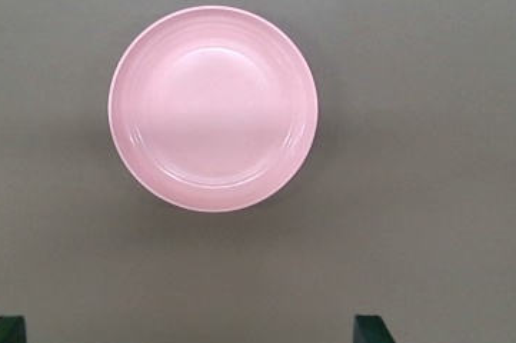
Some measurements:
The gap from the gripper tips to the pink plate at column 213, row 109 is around 38.6 cm.
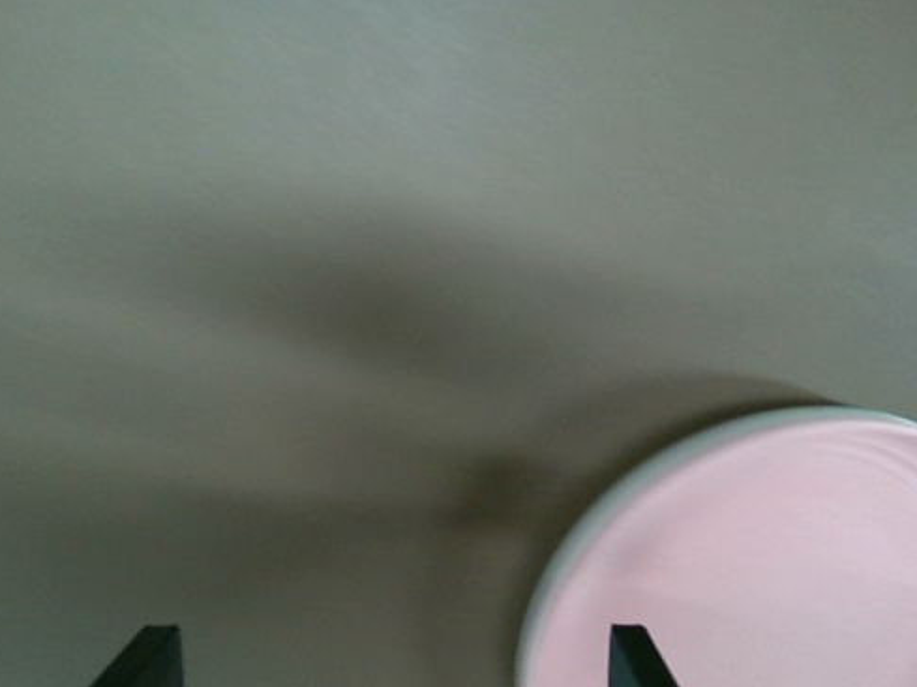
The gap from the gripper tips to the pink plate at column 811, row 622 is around 18.4 cm.
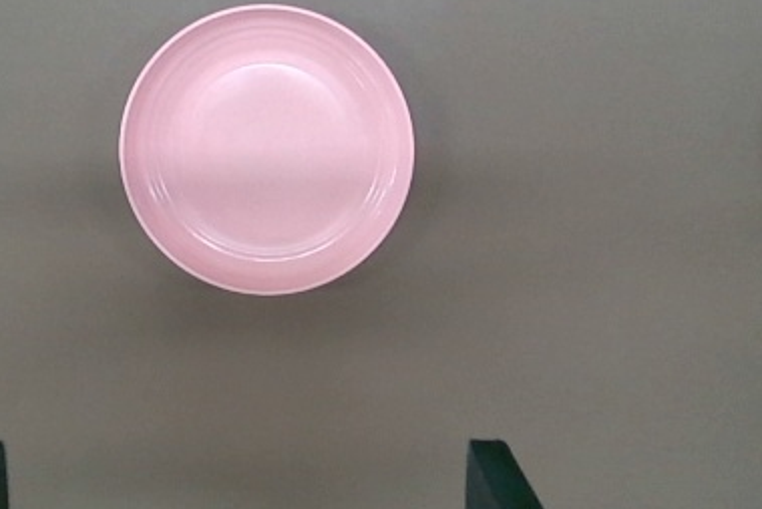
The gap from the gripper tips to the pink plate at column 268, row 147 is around 38.6 cm.
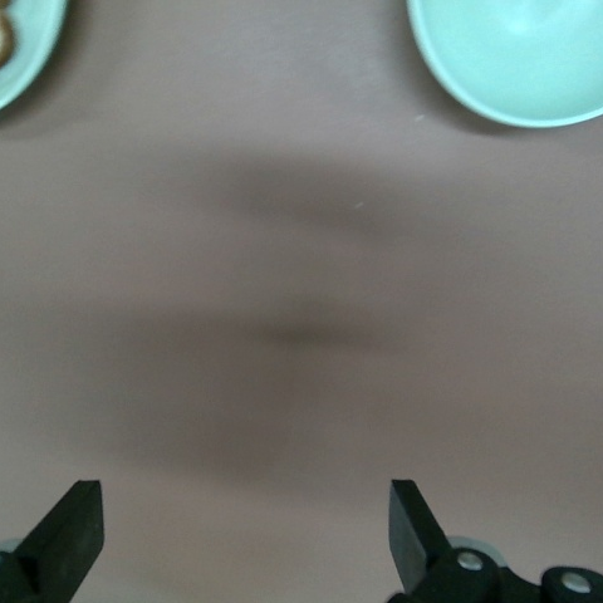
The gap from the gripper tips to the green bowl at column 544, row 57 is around 26.1 cm.
